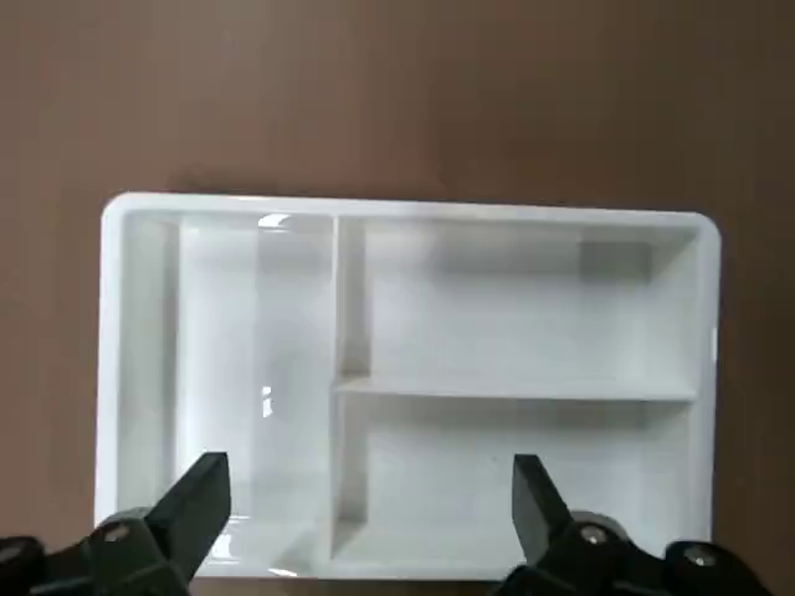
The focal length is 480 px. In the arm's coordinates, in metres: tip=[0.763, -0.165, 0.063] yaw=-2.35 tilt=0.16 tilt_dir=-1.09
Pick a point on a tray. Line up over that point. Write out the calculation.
Tray: at (522, 397)
Where the gripper would land: (376, 422)
Error right in the picture ≈ 0.064 m
Error up in the picture ≈ 0.011 m
Picture right, in the arm's axes = (cos(yaw), sin(yaw)) = (cos(-2.35), sin(-2.35)) = (-0.703, -0.711)
Picture up, in the arm's axes = (-sin(yaw), cos(yaw)) = (0.711, -0.703)
Move = error right × picture right + error up × picture up = 0.064 × (-0.703, -0.711) + 0.011 × (0.711, -0.703) = (-0.037, -0.053) m
New position = tip + move = (0.763, -0.165) + (-0.037, -0.053) = (0.726, -0.218) m
Length of the move = √((-0.037)² + (-0.053)²) = 0.065 m
Already lined up (within 0.02 m)? 0.065 ≥ 0.02, so no
